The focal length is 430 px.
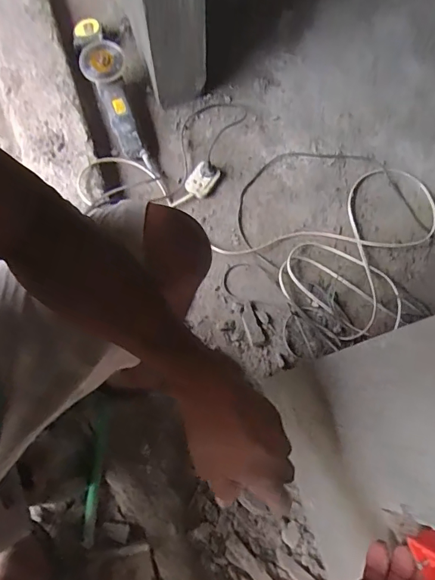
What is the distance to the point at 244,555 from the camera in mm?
809

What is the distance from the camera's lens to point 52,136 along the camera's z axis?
1.010 metres

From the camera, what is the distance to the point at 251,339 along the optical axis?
0.937m

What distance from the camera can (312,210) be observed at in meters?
1.005

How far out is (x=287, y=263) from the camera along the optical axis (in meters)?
0.966

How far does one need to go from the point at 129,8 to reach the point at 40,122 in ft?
1.642

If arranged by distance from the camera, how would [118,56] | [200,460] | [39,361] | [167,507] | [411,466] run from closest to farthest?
[411,466] → [200,460] → [39,361] → [167,507] → [118,56]

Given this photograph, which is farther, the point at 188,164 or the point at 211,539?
the point at 188,164

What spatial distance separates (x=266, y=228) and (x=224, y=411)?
0.681 m

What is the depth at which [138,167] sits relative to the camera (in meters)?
1.015

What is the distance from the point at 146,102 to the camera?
109.3 centimetres

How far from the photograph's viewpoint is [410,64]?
1.161 metres

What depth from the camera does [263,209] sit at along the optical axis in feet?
3.291

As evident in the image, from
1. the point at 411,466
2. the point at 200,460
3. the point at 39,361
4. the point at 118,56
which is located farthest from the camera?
the point at 118,56

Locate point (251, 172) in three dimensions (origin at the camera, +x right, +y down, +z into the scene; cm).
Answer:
(8.2, -28.1, 104.1)

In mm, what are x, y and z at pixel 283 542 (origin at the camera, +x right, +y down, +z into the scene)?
(126, 479, 822)

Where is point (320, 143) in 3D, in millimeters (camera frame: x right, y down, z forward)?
(248, -352, 1040)

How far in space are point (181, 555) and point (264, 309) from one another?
496mm

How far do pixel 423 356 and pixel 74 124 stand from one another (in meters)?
0.991

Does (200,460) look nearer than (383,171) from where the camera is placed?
Yes

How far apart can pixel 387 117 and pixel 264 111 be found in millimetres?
322

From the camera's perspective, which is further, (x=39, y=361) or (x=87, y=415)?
(x=87, y=415)

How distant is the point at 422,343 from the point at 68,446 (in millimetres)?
772
